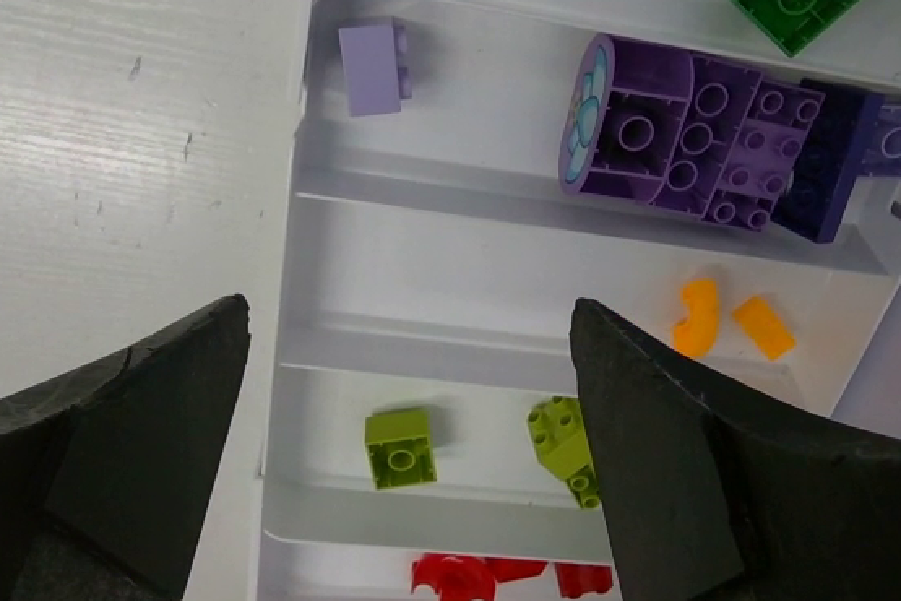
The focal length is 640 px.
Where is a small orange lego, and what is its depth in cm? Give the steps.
Location: (754, 315)
Edges: (745, 304), (785, 353)
Span in the image = sqrt((785 - 745)^2 + (353 - 304)^2) = 63 px
True span: about 3.2 cm
Distance = focal length * true span / span in the image = 640 * 3.2 / 63 = 32.5 cm
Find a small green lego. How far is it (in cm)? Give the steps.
Location: (401, 455)
Edges: (394, 411), (404, 484)
Span in the image = sqrt((404 - 394)^2 + (484 - 411)^2) = 74 px
True span: about 3.8 cm
Distance = focal length * true span / span in the image = 640 * 3.8 / 74 = 32.9 cm
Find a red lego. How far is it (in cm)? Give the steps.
Location: (461, 580)
Edges: (413, 580), (496, 585)
Span in the image = sqrt((496 - 413)^2 + (585 - 580)^2) = 83 px
True span: about 4.9 cm
Distance = focal length * true span / span in the image = 640 * 4.9 / 83 = 37.8 cm
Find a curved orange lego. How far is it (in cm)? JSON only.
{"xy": [697, 332], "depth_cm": 29.9}
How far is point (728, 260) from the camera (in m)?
0.302
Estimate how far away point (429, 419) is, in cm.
33.2
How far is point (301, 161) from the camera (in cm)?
25.9
